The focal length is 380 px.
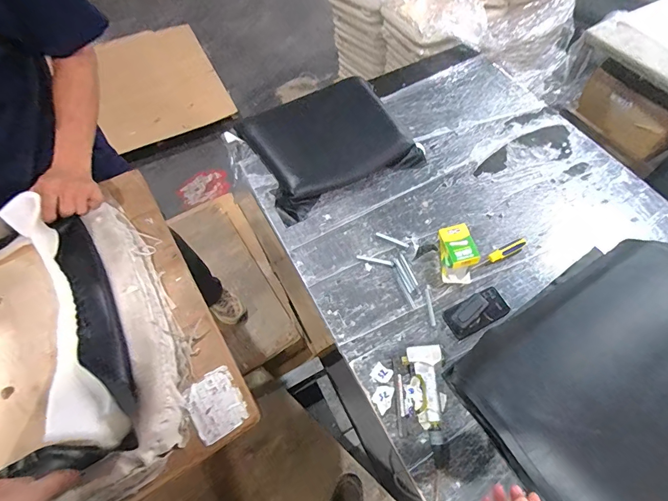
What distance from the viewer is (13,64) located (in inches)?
26.53

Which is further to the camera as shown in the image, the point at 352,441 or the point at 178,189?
the point at 178,189

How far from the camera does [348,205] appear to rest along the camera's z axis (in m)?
1.166

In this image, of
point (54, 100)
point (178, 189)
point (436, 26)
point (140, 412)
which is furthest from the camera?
point (178, 189)

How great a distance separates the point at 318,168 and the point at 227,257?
2.525 feet

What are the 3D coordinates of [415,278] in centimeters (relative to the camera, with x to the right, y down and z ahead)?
(22.4, 7.6, 100.9)

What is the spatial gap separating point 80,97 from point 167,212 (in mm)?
1518

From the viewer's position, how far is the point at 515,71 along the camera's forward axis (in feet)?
5.511

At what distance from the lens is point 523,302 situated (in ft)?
3.101

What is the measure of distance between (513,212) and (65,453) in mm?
1127

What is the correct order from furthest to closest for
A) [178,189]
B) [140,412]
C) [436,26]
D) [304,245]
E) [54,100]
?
[178,189] > [436,26] > [304,245] > [54,100] > [140,412]

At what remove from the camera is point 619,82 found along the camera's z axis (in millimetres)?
1804

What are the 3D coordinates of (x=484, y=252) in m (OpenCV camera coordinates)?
(0.427, 0.004, 1.032)

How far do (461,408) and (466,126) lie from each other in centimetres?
91.9

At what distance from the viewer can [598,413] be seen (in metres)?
0.637

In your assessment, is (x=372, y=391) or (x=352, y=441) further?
(x=352, y=441)

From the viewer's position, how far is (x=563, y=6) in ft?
5.324

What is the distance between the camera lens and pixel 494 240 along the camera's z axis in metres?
1.051

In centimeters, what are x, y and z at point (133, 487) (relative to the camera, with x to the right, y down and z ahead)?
(-27.8, 33.3, 55.7)

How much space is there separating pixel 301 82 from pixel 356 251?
1.984m

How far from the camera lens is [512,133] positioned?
1.234 meters

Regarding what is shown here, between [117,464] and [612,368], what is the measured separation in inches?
32.96

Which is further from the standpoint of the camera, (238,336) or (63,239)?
(238,336)
